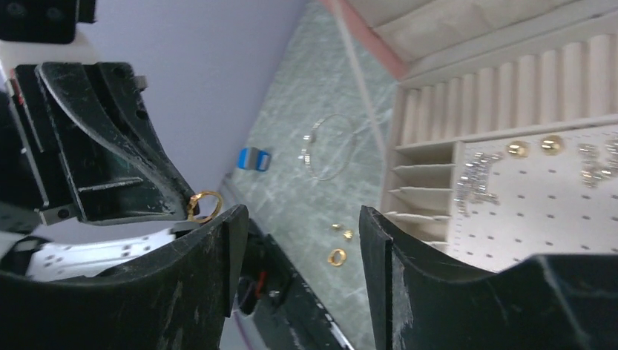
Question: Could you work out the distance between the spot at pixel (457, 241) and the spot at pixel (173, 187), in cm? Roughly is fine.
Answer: approx. 19 centimeters

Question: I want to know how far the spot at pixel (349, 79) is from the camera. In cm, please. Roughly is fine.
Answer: approx. 51 centimeters

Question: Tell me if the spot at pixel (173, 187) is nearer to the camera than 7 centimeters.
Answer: no

